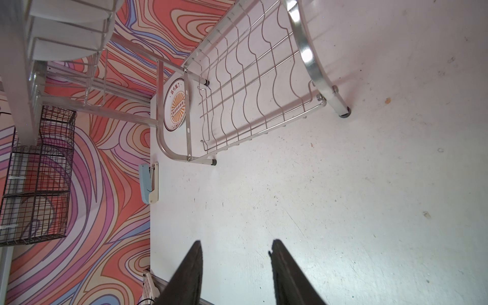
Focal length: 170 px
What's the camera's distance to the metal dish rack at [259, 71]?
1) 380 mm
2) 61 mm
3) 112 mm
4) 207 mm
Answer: 1
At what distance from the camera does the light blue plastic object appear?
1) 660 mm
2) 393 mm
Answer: 1
